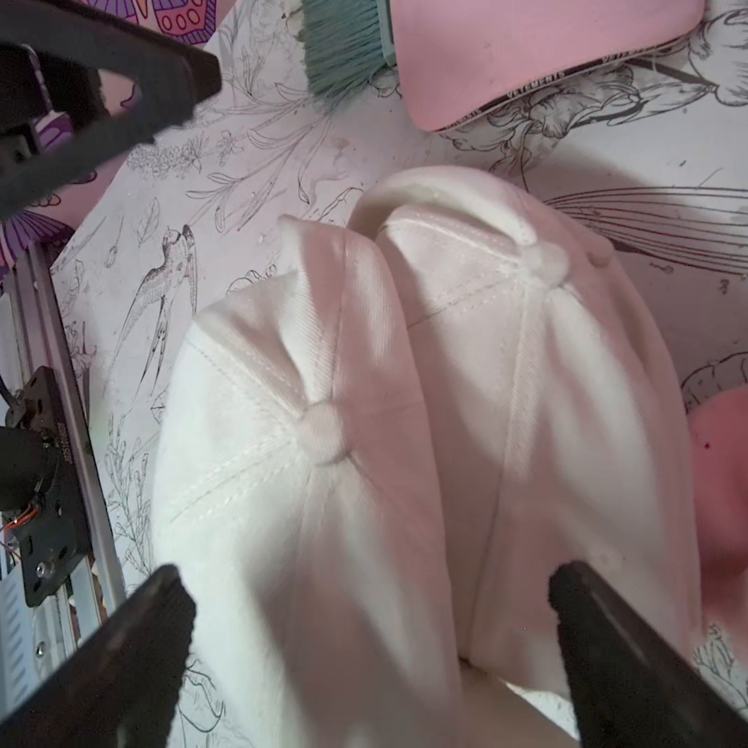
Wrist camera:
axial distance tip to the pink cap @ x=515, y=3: 20.9 cm
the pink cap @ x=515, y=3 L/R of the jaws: right
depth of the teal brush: 34.5 cm
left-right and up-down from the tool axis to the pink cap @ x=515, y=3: right: 7.0 cm, then up: 12.0 cm
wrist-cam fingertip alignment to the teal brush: left: 2.0 cm, then up: 13.3 cm
